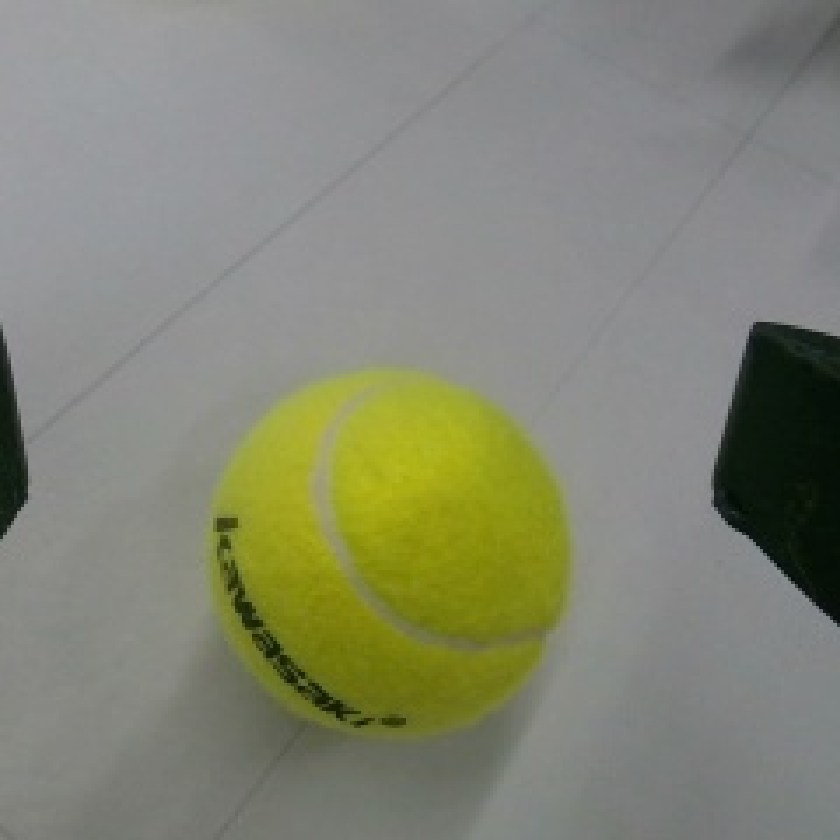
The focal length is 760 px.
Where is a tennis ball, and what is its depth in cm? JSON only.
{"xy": [390, 533], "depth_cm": 11.2}
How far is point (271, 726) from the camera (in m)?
0.15
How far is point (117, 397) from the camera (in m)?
0.18
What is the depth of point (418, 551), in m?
0.11
